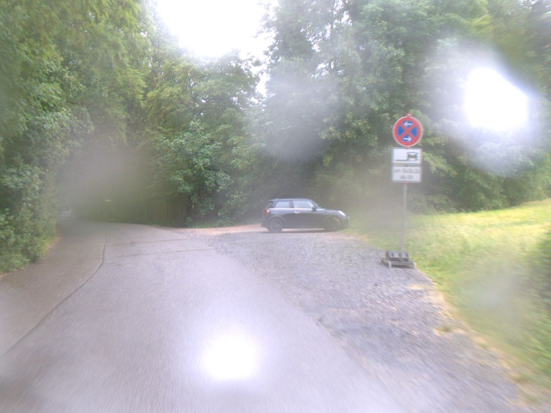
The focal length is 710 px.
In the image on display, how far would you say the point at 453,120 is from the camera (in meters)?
36.7

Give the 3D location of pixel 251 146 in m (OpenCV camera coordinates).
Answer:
(-1.38, -3.32, 40.91)

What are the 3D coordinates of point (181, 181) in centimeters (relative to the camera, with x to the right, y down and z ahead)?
(-548, -138, 4135)

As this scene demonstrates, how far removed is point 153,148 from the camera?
47.2 meters

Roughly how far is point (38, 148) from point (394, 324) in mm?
13858

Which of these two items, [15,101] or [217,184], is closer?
[15,101]

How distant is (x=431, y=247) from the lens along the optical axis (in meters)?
17.6

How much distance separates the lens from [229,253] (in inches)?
786

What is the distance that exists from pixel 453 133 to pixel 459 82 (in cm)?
257

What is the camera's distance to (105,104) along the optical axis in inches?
1423

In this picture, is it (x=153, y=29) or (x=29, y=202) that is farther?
(x=153, y=29)

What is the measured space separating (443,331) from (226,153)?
36216mm

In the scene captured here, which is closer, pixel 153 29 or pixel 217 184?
pixel 153 29

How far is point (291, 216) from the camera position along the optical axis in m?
30.6

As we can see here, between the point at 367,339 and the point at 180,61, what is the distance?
41.4 m

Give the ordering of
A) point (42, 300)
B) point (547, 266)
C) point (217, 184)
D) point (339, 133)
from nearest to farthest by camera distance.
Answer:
1. point (547, 266)
2. point (42, 300)
3. point (339, 133)
4. point (217, 184)

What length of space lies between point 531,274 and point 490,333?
186cm

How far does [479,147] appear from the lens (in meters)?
36.4

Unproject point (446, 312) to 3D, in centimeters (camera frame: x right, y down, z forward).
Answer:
(223, 131, 952)

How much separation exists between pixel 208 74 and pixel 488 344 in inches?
1618

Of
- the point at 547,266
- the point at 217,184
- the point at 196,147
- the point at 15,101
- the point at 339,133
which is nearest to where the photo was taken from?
the point at 547,266

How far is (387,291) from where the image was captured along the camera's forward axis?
11.4m

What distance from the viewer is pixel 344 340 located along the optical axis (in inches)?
306
